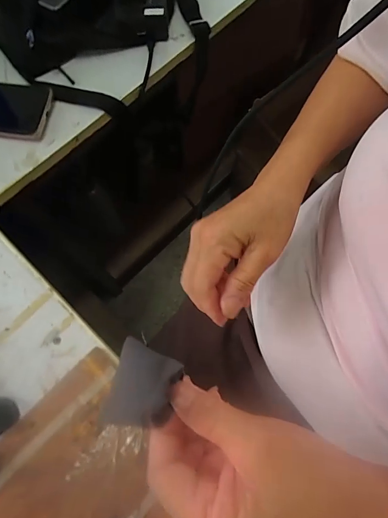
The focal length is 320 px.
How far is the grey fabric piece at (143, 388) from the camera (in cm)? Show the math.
Edge pixels: (142, 342), (116, 426)
True span ~ 4.5 cm
Span in the image = sqrt((142 - 116)**2 + (426 - 342)**2) = 88 px
Depth = focal length * true span / span in the image = 320 * 4.5 / 88 = 16.4 cm
